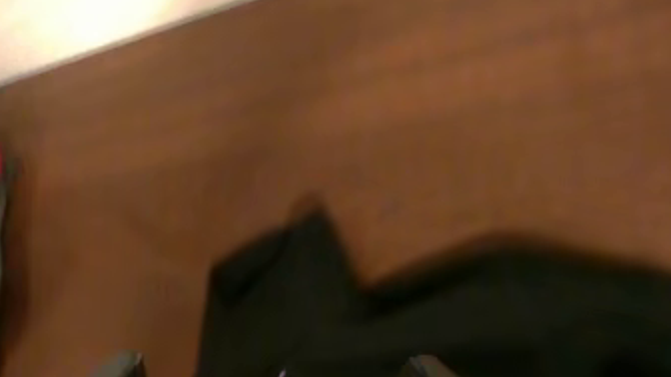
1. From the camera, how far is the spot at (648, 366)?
15.1 inches.
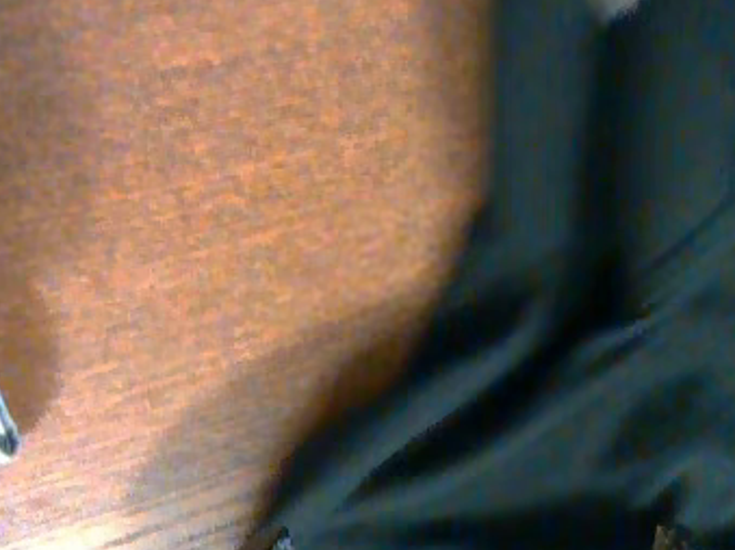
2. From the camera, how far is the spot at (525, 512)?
8.4 inches.
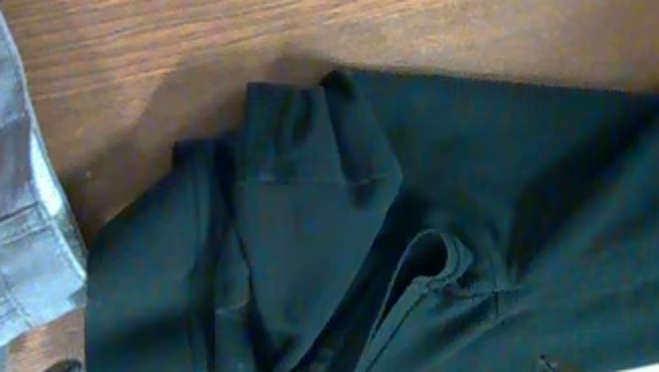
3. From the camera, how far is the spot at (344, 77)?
14.7 inches.
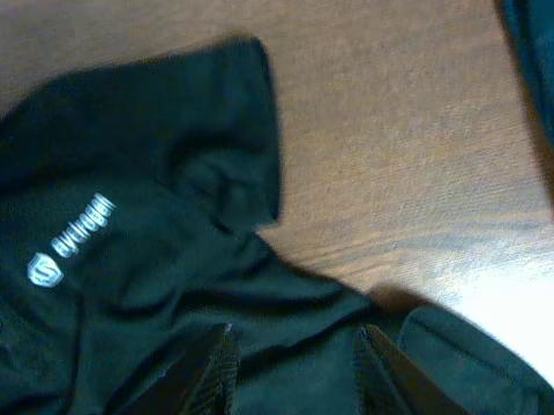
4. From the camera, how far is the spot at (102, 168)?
11.1 inches.
